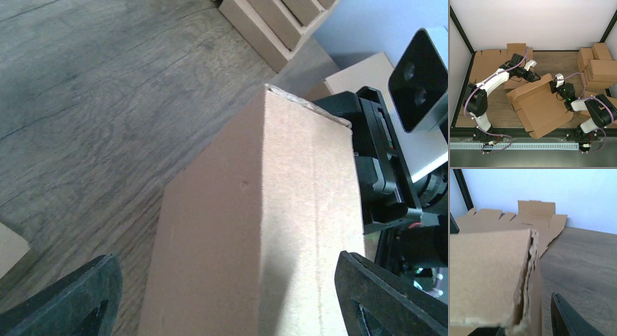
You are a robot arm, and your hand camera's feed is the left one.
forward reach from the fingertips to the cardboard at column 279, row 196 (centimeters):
3
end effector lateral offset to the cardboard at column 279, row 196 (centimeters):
2 right
